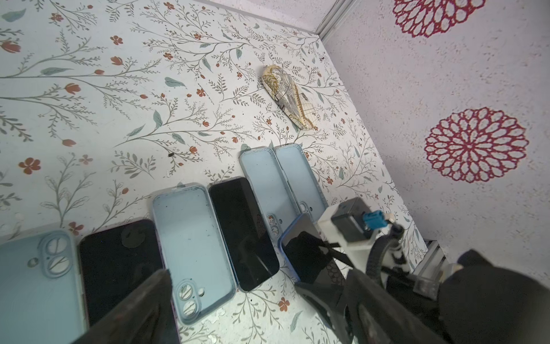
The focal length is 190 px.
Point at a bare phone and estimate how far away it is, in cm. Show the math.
Location: (244, 232)
Edge pixels: (224, 240), (265, 227)
Apparent span = √((265 − 224)² + (240 − 227)²) = 43 px
Actual span ≈ 6.6 cm
Depth = focal length × actual span / apparent span = 190 × 6.6 / 43 = 29.2 cm
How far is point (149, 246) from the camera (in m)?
0.224
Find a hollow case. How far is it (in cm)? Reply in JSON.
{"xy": [190, 238], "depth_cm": 25.1}
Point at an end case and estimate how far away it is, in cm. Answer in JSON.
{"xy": [35, 274], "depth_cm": 17.8}
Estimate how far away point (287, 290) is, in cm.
28.8
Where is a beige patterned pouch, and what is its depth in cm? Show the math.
Location: (287, 95)
Edge pixels: (266, 66), (312, 129)
Apparent span = √((312 − 266)² + (129 − 66)²) = 78 px
Actual span ≈ 16.4 cm
Depth = focal length × actual span / apparent span = 190 × 16.4 / 78 = 39.9 cm
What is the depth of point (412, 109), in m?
0.562
